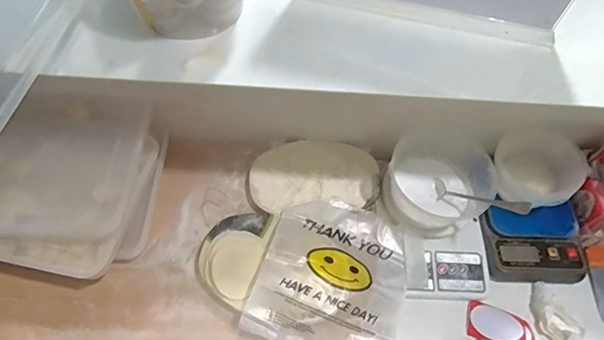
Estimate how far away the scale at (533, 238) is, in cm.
65.1
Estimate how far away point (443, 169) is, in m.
0.59
